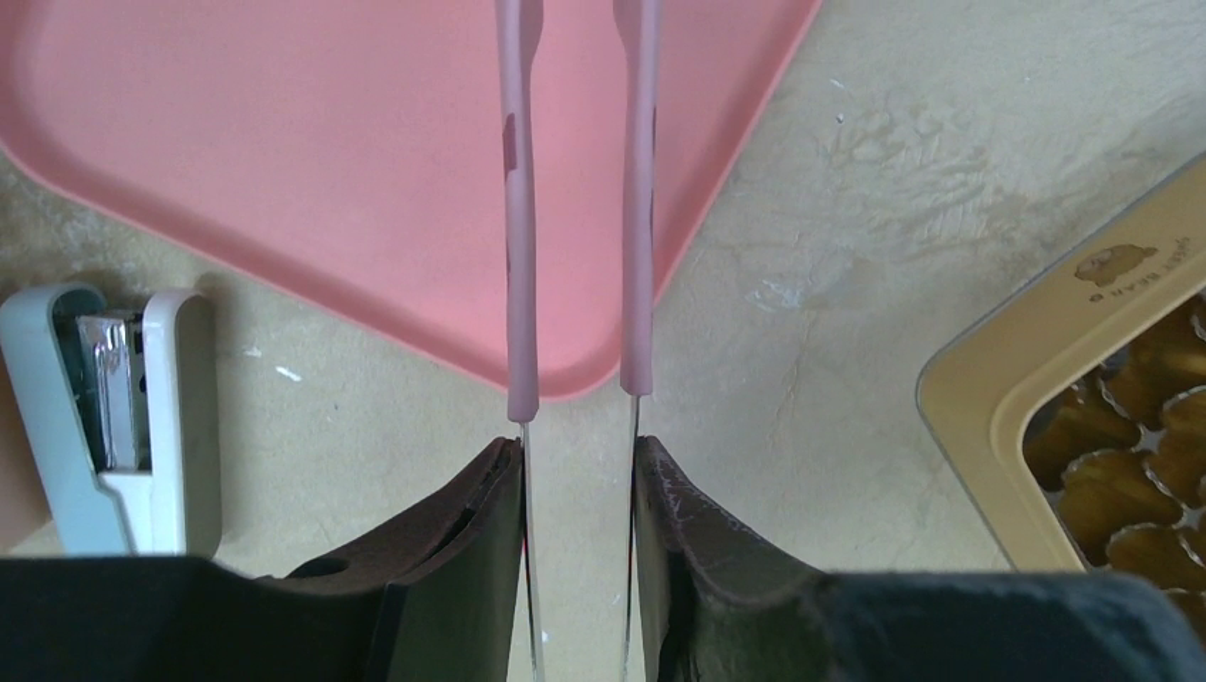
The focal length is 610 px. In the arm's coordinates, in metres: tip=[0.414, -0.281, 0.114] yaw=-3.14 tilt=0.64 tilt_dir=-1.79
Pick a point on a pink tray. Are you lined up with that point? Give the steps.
Pink tray: at (269, 127)
Where the gripper would land if lowered vertically: (553, 362)
Error right in the picture ≈ -0.094 m
Error up in the picture ≈ 0.084 m
Picture right, in the arm's axes = (cos(yaw), sin(yaw)) = (cos(-3.14), sin(-3.14)) = (-1.000, -0.002)
Picture up, in the arm's axes = (-sin(yaw), cos(yaw)) = (0.002, -1.000)
Move = error right * picture right + error up * picture up = -0.094 * (-1.000, -0.002) + 0.084 * (0.002, -1.000) = (0.094, -0.084) m
New position = tip + move = (0.414, -0.281) + (0.094, -0.084) = (0.508, -0.365) m
Length of the move = sqrt(0.094^2 + (-0.084)^2) = 0.126 m
Lined up (within 0.02 m)? 0.126 >= 0.02, so no
